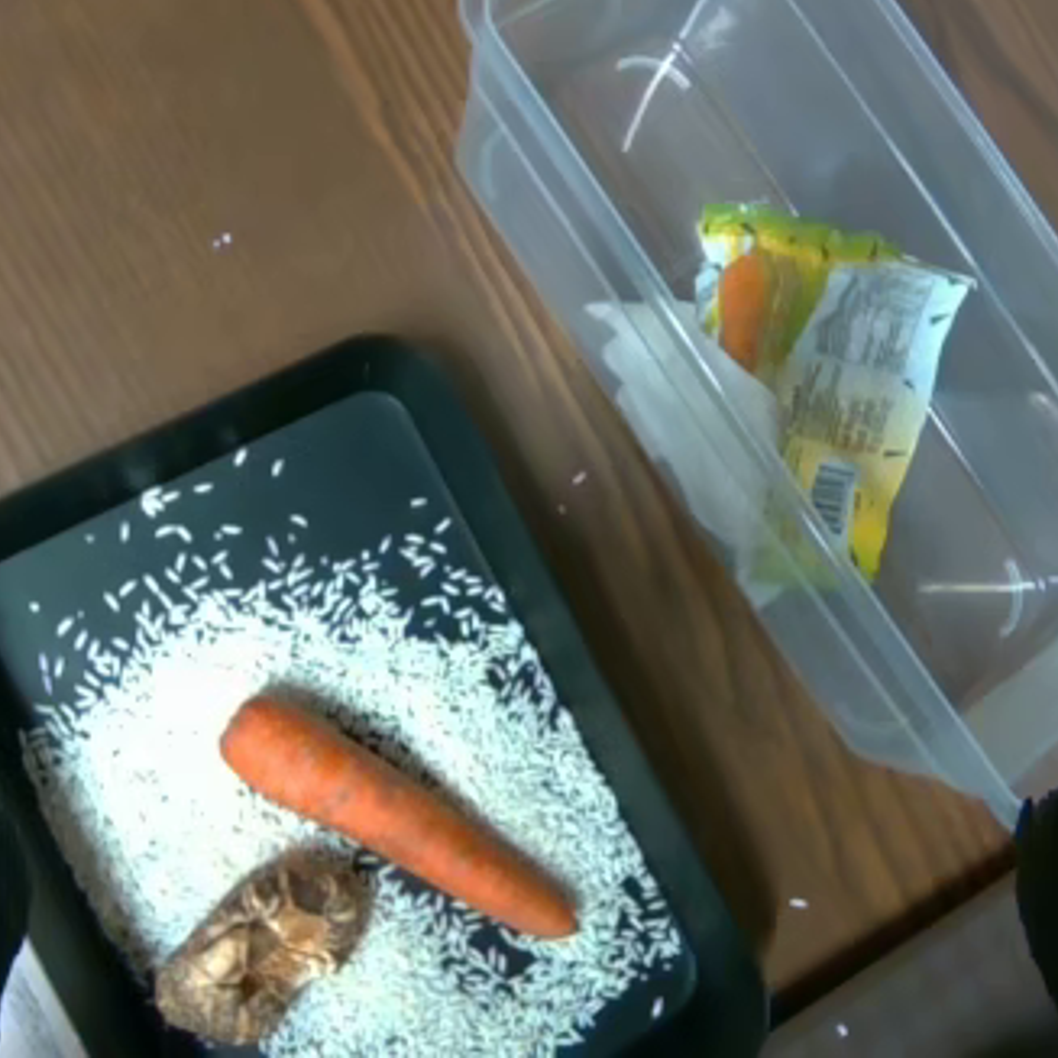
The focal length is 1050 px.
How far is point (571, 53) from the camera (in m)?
0.407
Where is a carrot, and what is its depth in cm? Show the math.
Position in the image: (292, 755)
Edges: (232, 725), (571, 907)
Span in the image = √((571 − 232)² + (907 − 725)²) = 385 px
Real span ≈ 13.1 cm
Distance from the camera = focal length × real span ÷ span in the image = 1050 × 13.1 ÷ 385 = 35.7 cm
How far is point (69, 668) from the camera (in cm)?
34.6
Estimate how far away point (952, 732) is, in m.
0.312
